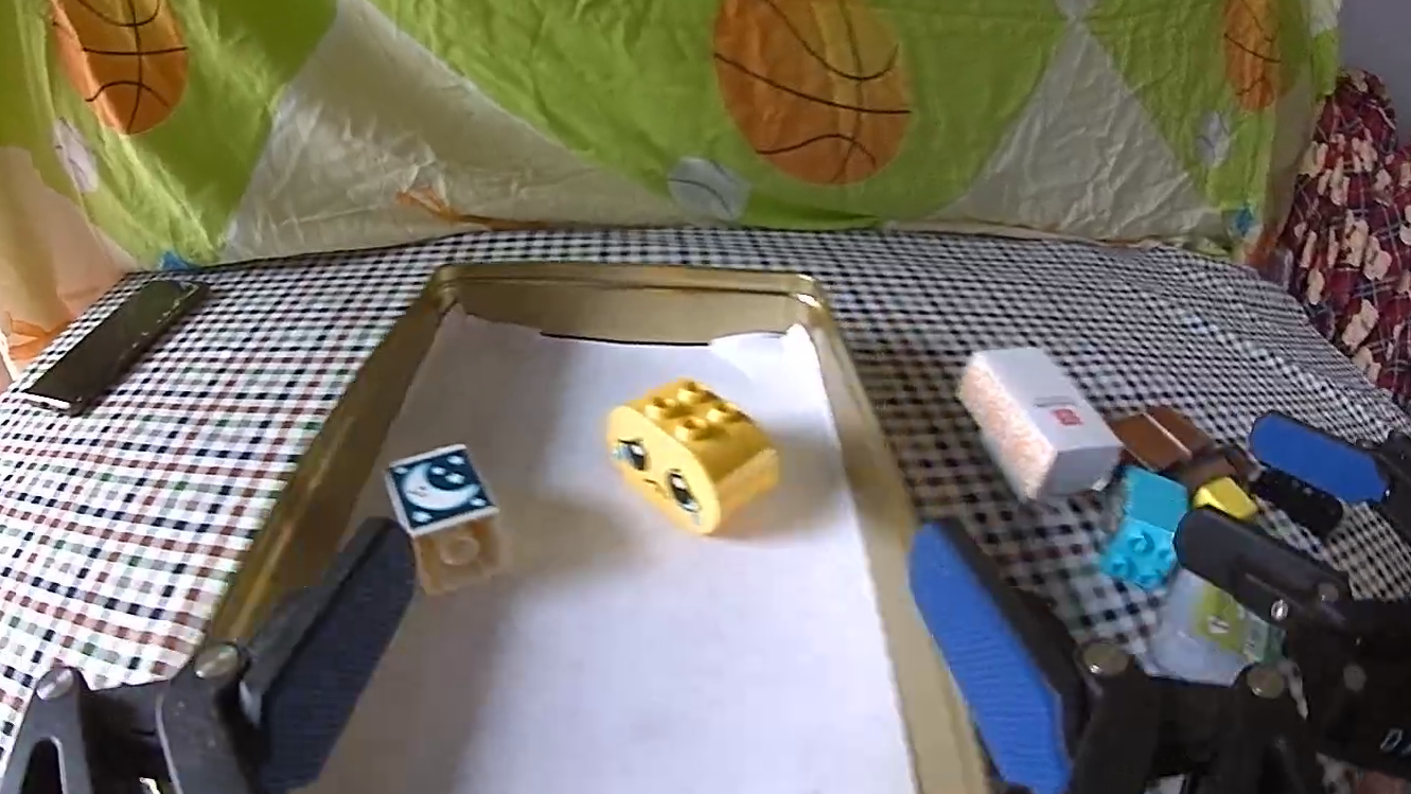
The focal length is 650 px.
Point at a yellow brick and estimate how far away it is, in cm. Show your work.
Position in the image: (680, 444)
Endpoints: (648, 393), (735, 510)
Apparent size = √((735 - 648)² + (510 - 393)²) = 146 px
Actual size ≈ 5.4 cm
Distance from the camera = focal length × actual size / apparent size = 650 × 5.4 / 146 = 24.0 cm
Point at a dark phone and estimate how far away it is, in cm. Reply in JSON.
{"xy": [115, 343], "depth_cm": 32.2}
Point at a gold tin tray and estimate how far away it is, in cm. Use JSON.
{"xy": [680, 305], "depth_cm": 33.8}
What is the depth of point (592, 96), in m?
0.413
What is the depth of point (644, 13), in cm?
37.8
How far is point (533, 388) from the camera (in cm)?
30.6
